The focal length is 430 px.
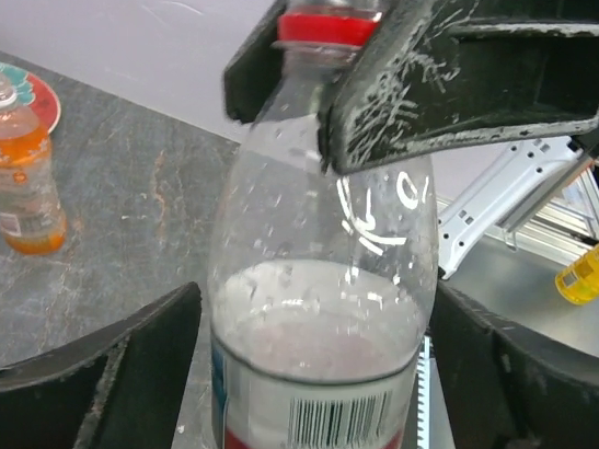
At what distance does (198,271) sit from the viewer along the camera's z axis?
566 millimetres

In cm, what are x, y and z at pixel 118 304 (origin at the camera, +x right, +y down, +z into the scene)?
(-21.1, 9.4, 50.5)

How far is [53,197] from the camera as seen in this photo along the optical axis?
47.1 cm

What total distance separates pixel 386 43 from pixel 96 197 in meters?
0.58

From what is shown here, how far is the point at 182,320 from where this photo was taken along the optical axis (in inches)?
5.12

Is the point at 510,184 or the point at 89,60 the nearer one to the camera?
the point at 510,184

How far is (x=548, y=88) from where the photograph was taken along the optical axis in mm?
116

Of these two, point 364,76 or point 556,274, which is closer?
point 364,76

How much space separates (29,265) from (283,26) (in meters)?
0.52

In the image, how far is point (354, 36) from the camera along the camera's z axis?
0.291 feet

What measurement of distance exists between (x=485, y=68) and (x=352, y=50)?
42 millimetres

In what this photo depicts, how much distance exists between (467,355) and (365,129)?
64mm

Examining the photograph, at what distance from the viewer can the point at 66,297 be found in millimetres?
493

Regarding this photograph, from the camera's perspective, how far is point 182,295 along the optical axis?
0.13 metres

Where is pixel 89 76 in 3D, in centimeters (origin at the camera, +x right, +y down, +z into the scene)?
(-36.9, -26.0, 77.1)

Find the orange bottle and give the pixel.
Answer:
(22, 172)

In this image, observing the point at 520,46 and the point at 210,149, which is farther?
the point at 210,149

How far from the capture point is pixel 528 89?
11.6 cm
